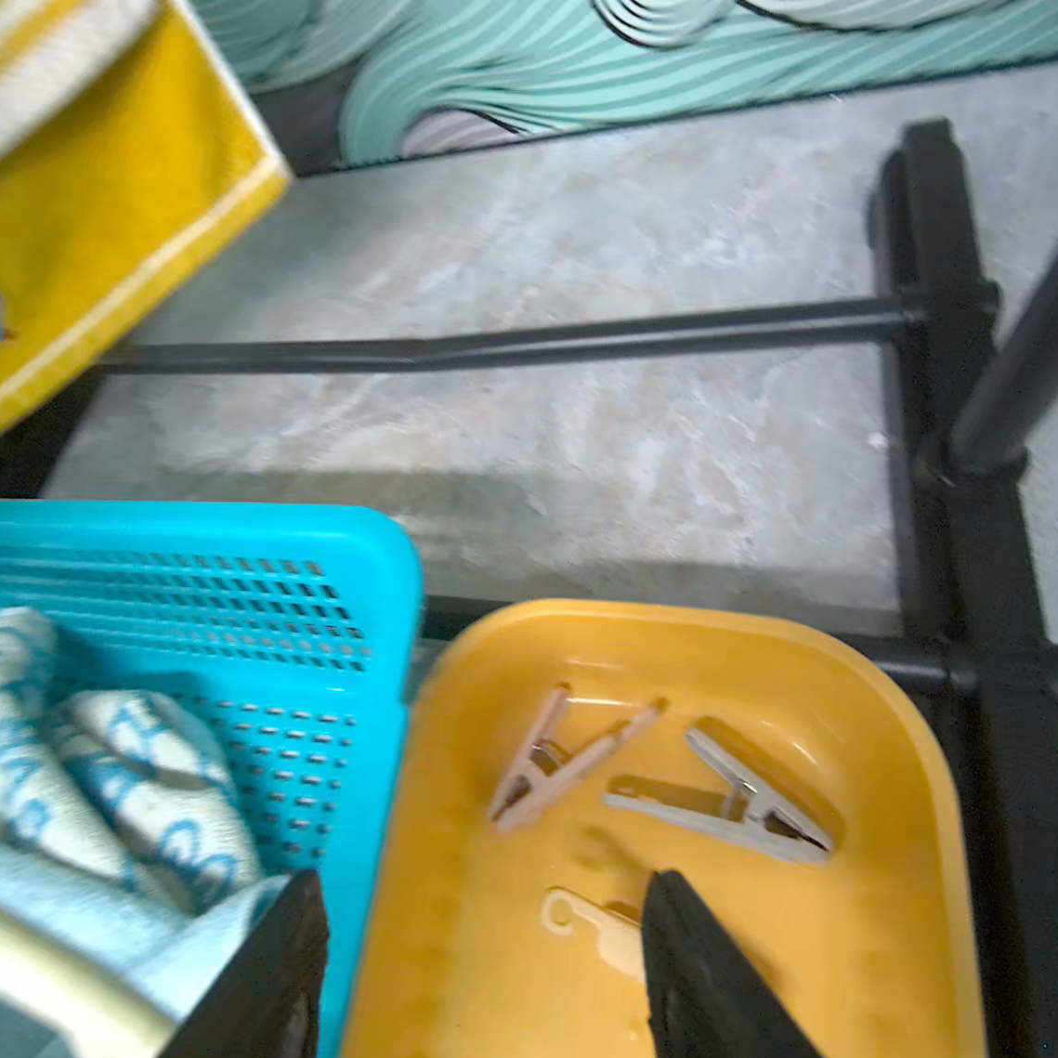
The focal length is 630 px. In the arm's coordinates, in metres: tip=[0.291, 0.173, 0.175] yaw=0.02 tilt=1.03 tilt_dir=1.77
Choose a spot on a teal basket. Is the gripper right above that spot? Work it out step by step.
Teal basket: pixel (252, 609)
Where the gripper would land: (602, 935)
Offset right in the image ~ -0.136 m
Offset up in the image ~ 0.113 m
Image right, in the arm's axes = (cos(yaw), sin(yaw)) = (cos(0.02), sin(0.02)) = (1.000, 0.020)
Image up, in the arm's axes = (-sin(yaw), cos(yaw)) = (-0.020, 1.000)
Move = offset right * image right + offset up * image up = -0.136 * (1.000, 0.020) + 0.113 * (-0.020, 1.000) = (-0.138, 0.110) m
New position = tip + move = (0.291, 0.173) + (-0.138, 0.110) = (0.153, 0.283) m
Length of the move = sqrt((-0.138)**2 + 0.110**2) = 0.176 m
Lined up (within 0.02 m)? 0.176 >= 0.02, so no
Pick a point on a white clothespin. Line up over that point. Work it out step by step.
White clothespin: pixel (543, 772)
Where the gripper would land: (602, 935)
Offset right in the image ~ -0.018 m
Offset up in the image ~ 0.054 m
Image right, in the arm's axes = (cos(yaw), sin(yaw)) = (cos(0.02), sin(0.02)) = (1.000, 0.020)
Image up, in the arm's axes = (-sin(yaw), cos(yaw)) = (-0.020, 1.000)
Move = offset right * image right + offset up * image up = -0.018 * (1.000, 0.020) + 0.054 * (-0.020, 1.000) = (-0.019, 0.054) m
New position = tip + move = (0.291, 0.173) + (-0.019, 0.054) = (0.272, 0.227) m
Length of the move = sqrt((-0.019)**2 + 0.054**2) = 0.057 m
Already lined up (within 0.02 m)? 0.057 >= 0.02, so no
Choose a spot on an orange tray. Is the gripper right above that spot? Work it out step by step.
Orange tray: pixel (493, 1019)
Where the gripper would land: (602, 935)
Offset right in the image ~ -0.043 m
Offset up in the image ~ -0.025 m
Image right, in the arm's axes = (cos(yaw), sin(yaw)) = (cos(0.02), sin(0.02)) = (1.000, 0.020)
Image up, in the arm's axes = (-sin(yaw), cos(yaw)) = (-0.020, 1.000)
Move = offset right * image right + offset up * image up = -0.043 * (1.000, 0.020) + (-0.025) * (-0.020, 1.000) = (-0.042, -0.026) m
New position = tip + move = (0.291, 0.173) + (-0.042, -0.026) = (0.249, 0.147) m
Length of the move = sqrt((-0.042)**2 + (-0.026)**2) = 0.049 m
Lined up (within 0.02 m)? 0.049 >= 0.02, so no
